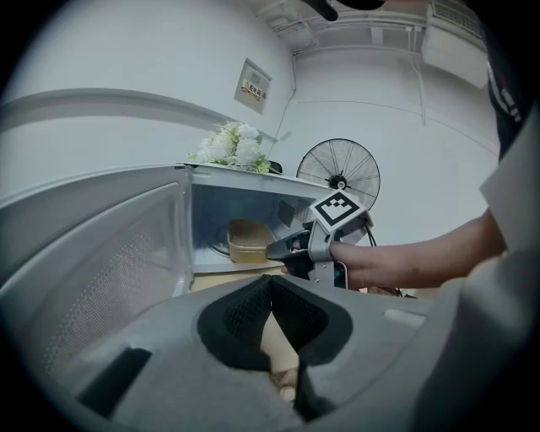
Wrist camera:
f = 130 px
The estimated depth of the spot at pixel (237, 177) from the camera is 22 cm.
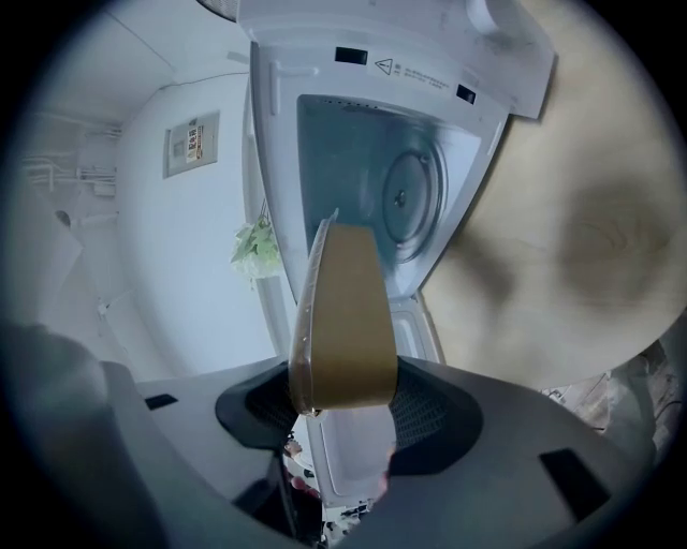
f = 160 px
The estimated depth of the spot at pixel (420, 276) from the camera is 28 cm.
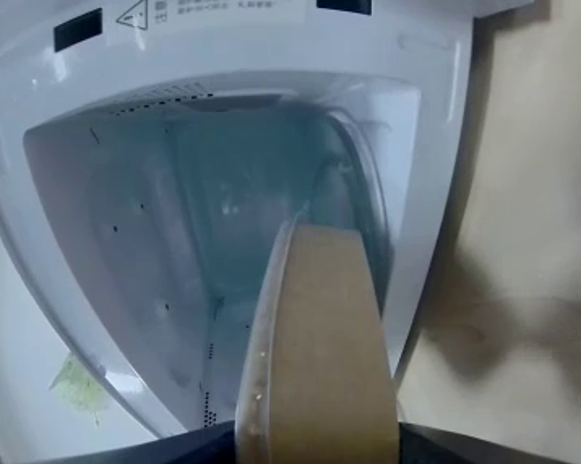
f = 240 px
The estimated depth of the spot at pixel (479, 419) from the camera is 10 cm.
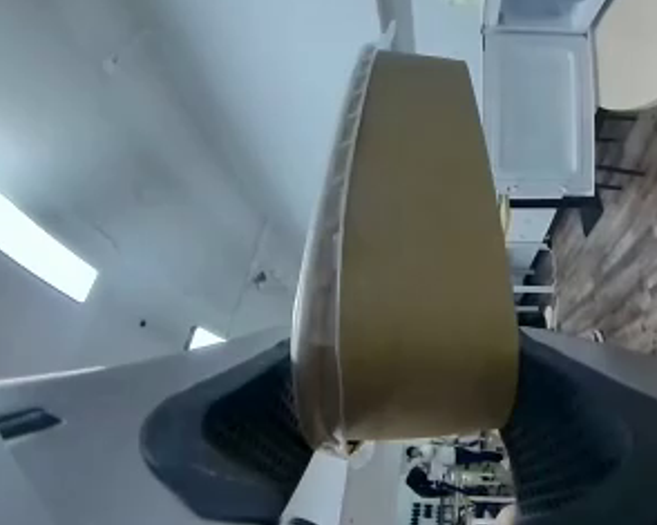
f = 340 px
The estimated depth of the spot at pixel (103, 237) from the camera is 230 cm.
